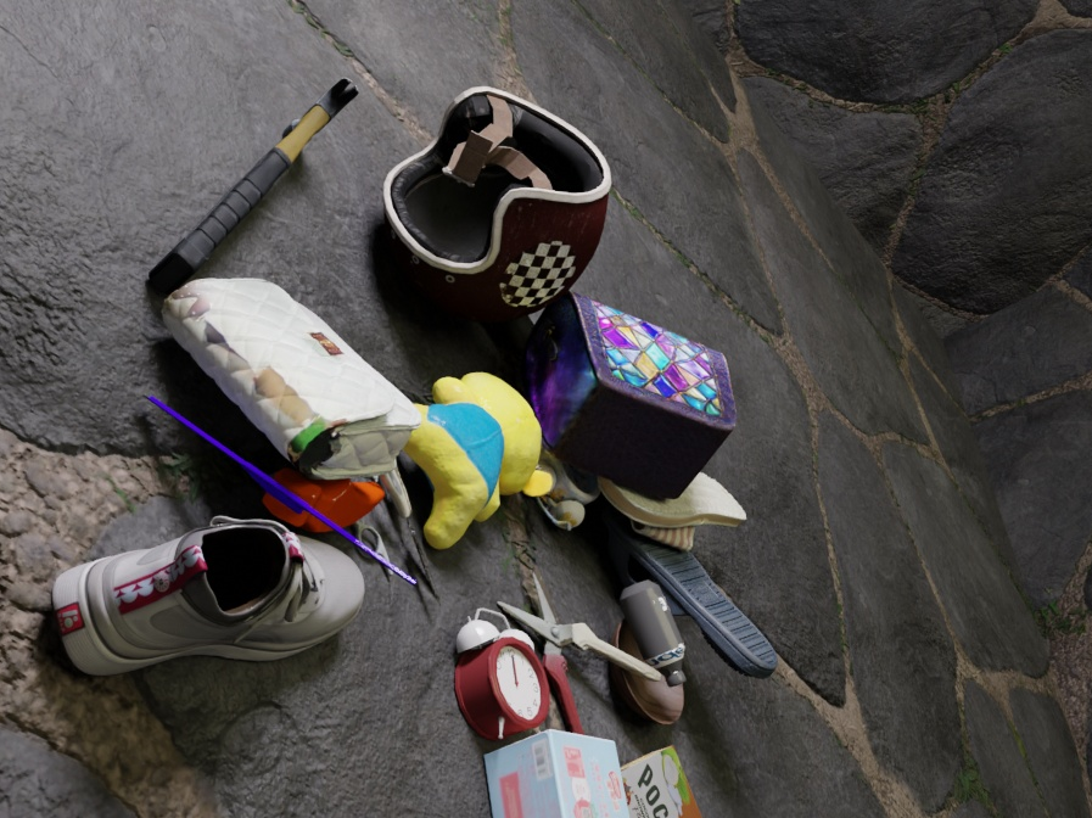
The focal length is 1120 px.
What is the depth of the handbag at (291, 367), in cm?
87.0
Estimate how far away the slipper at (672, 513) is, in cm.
128.8
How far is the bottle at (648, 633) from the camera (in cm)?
116.5
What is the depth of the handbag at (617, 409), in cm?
122.8
